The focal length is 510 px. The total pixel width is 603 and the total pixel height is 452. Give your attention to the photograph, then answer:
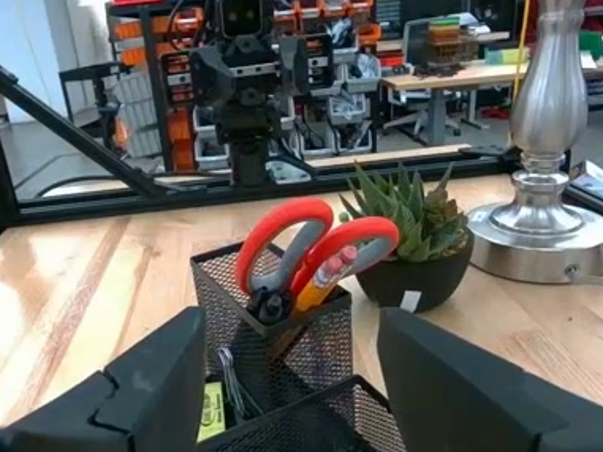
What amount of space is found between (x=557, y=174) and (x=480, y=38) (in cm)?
264.5

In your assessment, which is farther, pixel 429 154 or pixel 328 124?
pixel 328 124

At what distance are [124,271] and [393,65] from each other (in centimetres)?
220.0

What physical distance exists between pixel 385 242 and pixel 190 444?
0.17 meters

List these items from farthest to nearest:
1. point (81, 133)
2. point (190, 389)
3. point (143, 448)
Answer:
point (81, 133)
point (190, 389)
point (143, 448)

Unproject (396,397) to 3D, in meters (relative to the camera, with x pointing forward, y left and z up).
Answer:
(0.096, -0.017, -0.032)

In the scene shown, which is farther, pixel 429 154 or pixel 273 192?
pixel 429 154

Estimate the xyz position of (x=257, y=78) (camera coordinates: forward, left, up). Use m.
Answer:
(0.548, 0.049, 0.158)

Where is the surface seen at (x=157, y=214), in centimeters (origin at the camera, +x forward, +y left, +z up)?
(69.3, 20.1, 1.7)

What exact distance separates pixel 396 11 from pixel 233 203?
3648 millimetres

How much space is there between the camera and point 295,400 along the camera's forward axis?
26.6 centimetres

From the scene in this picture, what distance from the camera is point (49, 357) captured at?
0.39 m

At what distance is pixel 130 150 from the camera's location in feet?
8.88

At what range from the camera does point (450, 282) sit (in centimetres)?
41.4

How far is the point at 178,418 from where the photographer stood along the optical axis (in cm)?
7.6

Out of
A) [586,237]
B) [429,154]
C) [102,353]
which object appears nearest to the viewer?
[102,353]

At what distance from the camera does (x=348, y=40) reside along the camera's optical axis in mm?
2130

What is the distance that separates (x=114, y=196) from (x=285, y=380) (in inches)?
21.29

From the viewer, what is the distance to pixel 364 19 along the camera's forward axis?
7.026ft

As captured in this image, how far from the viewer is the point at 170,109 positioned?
8.110 feet

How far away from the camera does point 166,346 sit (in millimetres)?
81

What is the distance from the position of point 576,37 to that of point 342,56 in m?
1.81

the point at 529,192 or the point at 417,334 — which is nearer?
the point at 417,334
